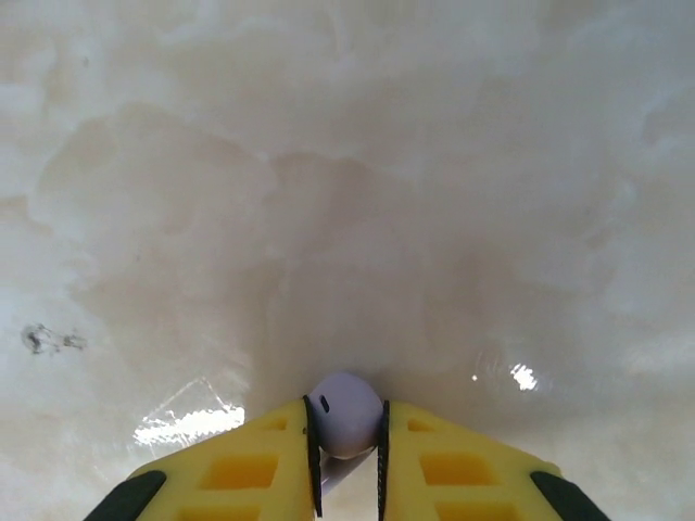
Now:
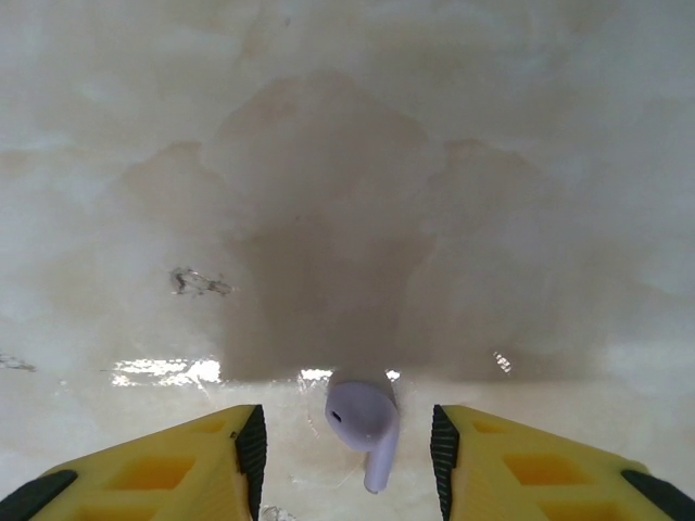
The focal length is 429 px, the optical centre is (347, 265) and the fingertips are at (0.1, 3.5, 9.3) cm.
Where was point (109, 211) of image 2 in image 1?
out of view
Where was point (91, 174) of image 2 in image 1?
out of view
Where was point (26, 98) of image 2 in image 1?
out of view
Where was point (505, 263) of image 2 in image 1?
[366, 277]
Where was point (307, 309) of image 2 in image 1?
[167, 353]
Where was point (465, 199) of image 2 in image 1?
[306, 215]
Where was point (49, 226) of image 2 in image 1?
out of view
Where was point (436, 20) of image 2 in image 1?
[235, 35]
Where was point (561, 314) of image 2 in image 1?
[443, 326]
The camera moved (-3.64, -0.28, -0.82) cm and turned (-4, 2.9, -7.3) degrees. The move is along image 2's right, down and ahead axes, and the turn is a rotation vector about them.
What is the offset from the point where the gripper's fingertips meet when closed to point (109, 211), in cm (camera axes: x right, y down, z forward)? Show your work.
Same point in image 1: out of view, so can't triangulate
Estimated depth: about 9.4 cm
Right of the camera = (x - centre x) * depth / focal length = (109 - 347) * 9.4 / 429 = -5.2 cm
Down from the camera = (y - centre y) * depth / focal length = (211 - 265) * 9.4 / 429 = -1.2 cm
From the fingertips = (right, down, depth) - fingertips = (-5.2, -1.2, 9.4) - (0.1, 3.5, 9.3) = (-5.3, -4.7, 0.1) cm
Would the fingertips close on that exact spot? no
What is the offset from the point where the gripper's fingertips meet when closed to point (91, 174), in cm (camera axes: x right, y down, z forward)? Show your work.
Same point in image 1: out of view, so can't triangulate
Estimated depth: about 9.2 cm
Right of the camera = (x - centre x) * depth / focal length = (91 - 347) * 9.2 / 429 = -5.5 cm
Down from the camera = (y - centre y) * depth / focal length = (174 - 265) * 9.2 / 429 = -2.0 cm
From the fingertips = (right, down, depth) - fingertips = (-5.5, -2.0, 9.2) - (0.1, 3.5, 9.3) = (-5.6, -5.5, -0.1) cm
Would the fingertips close on that exact spot? no
